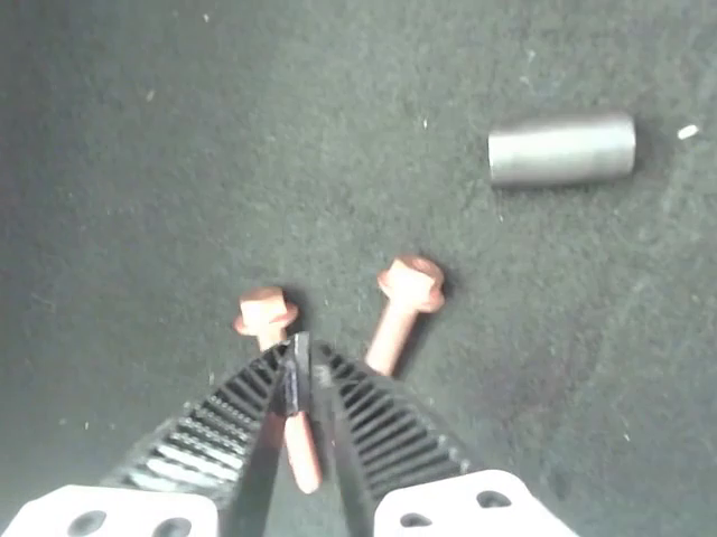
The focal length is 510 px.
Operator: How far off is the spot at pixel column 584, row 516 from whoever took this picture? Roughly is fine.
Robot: The camera is 16 cm from the spot at pixel column 584, row 516.
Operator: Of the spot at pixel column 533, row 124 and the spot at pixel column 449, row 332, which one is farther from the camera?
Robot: That would be the spot at pixel column 449, row 332.
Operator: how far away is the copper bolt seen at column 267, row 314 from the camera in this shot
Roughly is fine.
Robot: Roughly 16 cm from the viewpoint.
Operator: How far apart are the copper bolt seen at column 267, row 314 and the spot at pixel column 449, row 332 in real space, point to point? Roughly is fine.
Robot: About 6 cm apart.
